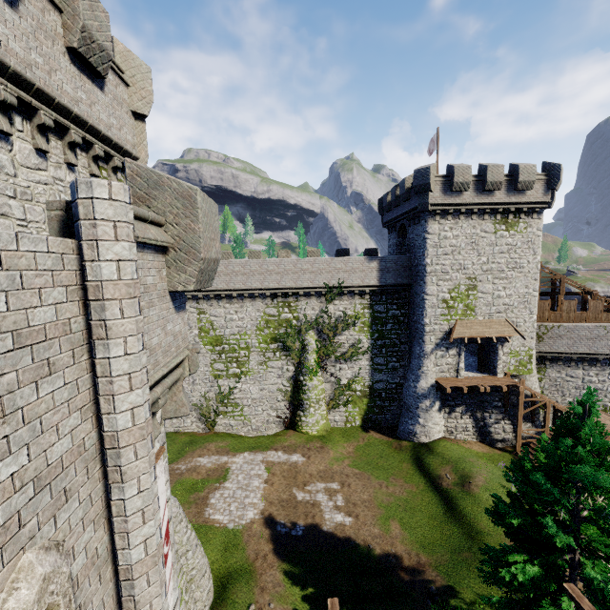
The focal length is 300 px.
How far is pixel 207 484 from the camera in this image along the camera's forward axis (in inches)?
850

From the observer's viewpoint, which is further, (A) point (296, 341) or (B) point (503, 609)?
(A) point (296, 341)

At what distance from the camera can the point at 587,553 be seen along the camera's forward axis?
9.25 meters

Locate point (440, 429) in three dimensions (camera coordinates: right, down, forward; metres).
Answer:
(11.74, 10.75, 26.36)

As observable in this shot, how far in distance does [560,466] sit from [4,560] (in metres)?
13.1

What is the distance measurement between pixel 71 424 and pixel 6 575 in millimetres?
1329

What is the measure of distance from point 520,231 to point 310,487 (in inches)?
1021

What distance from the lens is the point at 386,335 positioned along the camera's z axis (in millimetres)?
28578

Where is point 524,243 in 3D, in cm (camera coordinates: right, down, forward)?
(1803, -505, 2503)

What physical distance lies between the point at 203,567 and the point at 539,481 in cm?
1441

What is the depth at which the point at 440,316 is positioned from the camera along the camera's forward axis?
2548 centimetres

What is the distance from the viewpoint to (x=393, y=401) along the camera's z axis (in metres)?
29.4

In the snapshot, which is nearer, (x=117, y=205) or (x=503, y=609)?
(x=117, y=205)

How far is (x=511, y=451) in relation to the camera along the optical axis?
83.9 ft

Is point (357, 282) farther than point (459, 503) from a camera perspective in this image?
Yes

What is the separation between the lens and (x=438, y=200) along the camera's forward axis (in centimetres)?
2388

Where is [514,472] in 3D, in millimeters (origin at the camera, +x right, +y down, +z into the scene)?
(7427, 5939, 10828)

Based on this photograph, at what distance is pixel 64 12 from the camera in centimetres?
777

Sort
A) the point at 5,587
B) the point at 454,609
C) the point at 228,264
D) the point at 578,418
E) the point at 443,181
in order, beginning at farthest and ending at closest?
the point at 228,264
the point at 443,181
the point at 454,609
the point at 578,418
the point at 5,587

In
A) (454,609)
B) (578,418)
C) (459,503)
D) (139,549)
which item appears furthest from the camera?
(459,503)

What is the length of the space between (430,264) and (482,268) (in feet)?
14.5

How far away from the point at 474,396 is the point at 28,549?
30220 mm

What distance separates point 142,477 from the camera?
4223 millimetres
